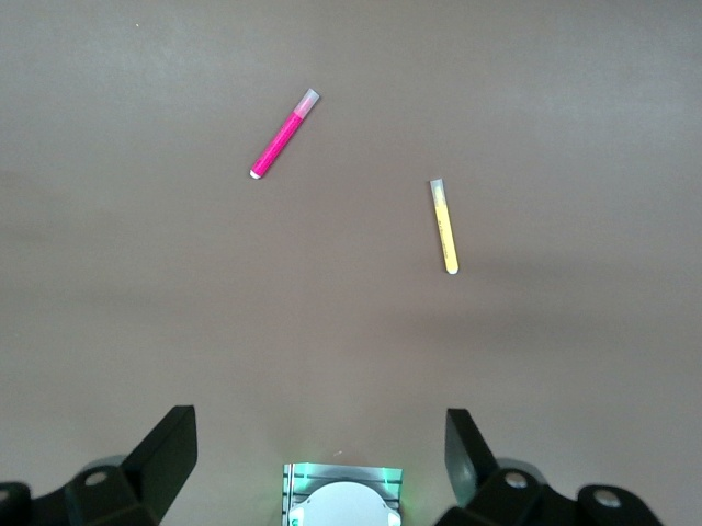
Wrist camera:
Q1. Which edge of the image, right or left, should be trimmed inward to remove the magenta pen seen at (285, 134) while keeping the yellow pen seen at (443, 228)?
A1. left

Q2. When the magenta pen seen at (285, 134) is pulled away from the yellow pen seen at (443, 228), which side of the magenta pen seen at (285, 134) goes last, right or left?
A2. right

